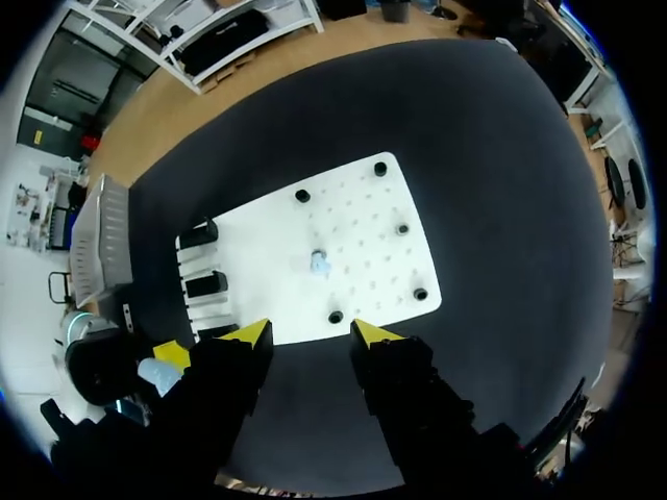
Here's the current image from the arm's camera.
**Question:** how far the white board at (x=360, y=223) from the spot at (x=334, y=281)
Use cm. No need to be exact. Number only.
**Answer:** 6

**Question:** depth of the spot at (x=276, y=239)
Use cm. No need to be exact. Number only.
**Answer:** 23

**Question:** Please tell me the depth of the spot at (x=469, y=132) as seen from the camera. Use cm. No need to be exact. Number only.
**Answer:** 18

